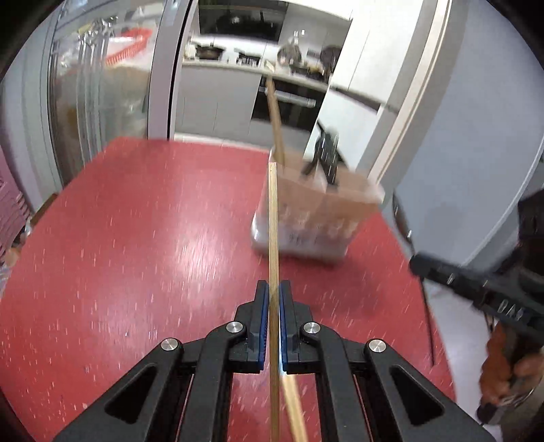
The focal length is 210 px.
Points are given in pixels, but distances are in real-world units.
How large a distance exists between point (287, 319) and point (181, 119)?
2.21m

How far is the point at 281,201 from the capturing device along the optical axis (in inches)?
9.57

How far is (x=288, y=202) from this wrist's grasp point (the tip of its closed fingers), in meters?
0.13

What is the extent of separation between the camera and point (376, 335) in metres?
0.24

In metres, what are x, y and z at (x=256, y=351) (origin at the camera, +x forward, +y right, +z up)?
(0.072, -0.007, -0.046)

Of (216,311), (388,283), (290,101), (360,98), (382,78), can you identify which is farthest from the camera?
(290,101)

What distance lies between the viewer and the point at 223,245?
295 millimetres

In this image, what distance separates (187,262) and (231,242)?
7.2 centimetres

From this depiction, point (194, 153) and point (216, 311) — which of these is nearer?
point (216, 311)

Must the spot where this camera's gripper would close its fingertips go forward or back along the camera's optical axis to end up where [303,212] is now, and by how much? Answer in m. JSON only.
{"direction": "forward", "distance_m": 0.120}

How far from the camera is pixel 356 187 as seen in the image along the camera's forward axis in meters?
0.30

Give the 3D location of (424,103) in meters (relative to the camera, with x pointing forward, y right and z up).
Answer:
(0.346, 0.375, 0.321)

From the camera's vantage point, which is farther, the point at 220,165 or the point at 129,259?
the point at 220,165

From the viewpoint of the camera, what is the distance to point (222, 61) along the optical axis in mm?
1494

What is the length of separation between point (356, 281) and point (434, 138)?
46.5 cm

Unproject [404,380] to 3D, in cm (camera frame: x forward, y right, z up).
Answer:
(4.7, 4.4, -4.9)

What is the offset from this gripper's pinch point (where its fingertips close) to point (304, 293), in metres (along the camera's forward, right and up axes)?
(0.140, 0.041, -0.048)

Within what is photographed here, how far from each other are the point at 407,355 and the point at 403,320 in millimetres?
61

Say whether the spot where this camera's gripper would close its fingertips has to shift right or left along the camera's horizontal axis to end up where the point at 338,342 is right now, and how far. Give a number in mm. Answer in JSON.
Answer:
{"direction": "right", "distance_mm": 25}

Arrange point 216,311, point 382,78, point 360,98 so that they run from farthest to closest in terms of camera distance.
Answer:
point 360,98
point 382,78
point 216,311

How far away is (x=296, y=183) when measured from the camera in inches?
8.68

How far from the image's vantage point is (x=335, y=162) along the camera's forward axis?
0.893 ft

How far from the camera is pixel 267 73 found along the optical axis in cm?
143.9

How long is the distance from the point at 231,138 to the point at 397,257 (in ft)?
6.31

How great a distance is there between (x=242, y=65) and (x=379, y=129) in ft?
5.08

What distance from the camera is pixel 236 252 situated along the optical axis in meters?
0.29
